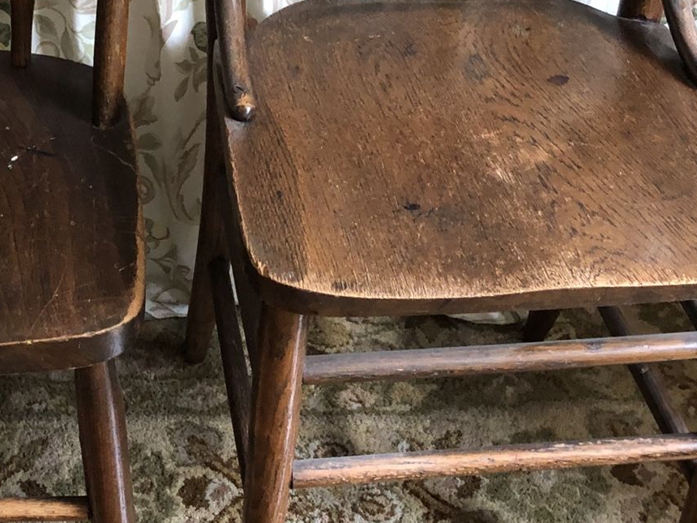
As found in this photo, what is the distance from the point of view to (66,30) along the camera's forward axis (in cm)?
106

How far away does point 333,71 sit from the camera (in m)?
0.90

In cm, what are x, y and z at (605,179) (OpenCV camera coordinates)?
(18, -6, 82)

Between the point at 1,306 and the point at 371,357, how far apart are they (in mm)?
256

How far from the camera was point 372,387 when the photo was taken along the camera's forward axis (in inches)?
48.7

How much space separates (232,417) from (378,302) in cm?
34

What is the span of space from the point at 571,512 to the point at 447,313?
457 mm

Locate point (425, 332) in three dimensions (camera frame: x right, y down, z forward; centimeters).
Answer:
(8, 8, 129)

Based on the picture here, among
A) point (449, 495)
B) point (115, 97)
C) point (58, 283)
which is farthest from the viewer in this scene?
point (449, 495)

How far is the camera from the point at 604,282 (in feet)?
2.46

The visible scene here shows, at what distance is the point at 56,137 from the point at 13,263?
0.48 ft

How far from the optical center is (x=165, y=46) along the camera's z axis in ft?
3.51

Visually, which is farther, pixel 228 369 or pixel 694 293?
pixel 228 369

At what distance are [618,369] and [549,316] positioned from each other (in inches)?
3.6

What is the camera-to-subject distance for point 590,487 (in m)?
1.17

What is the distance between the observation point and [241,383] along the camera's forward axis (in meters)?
0.95

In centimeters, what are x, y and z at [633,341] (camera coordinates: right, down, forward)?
(20, 6, 87)

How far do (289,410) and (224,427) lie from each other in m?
0.38

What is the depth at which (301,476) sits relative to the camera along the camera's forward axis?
860mm

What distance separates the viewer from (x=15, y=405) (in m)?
1.17

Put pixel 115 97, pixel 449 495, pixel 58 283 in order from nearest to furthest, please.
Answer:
pixel 58 283, pixel 115 97, pixel 449 495

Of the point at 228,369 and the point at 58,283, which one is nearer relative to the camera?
the point at 58,283

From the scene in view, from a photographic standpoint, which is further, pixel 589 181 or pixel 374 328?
pixel 374 328
